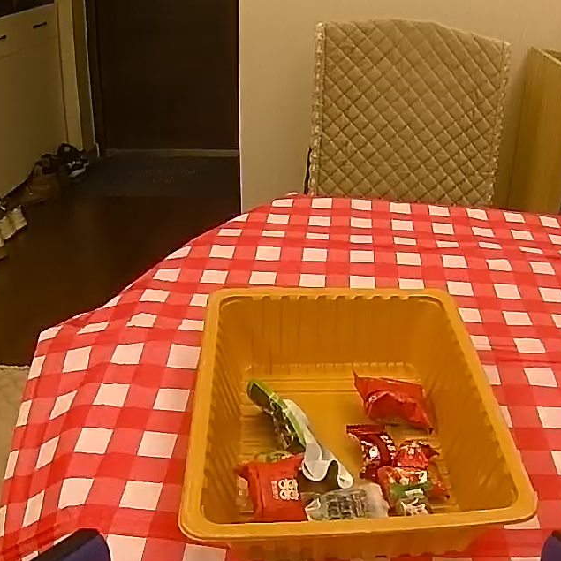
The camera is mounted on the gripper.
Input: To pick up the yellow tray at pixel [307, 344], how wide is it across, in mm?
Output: 218 millimeters.
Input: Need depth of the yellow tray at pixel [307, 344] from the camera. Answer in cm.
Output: 60.1 centimeters.
